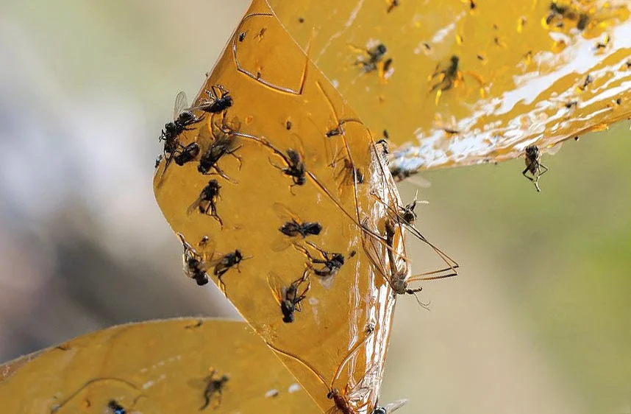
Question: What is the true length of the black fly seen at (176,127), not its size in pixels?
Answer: approx. 15mm

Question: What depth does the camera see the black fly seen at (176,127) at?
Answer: approx. 171mm

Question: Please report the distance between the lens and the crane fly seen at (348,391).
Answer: approx. 161mm

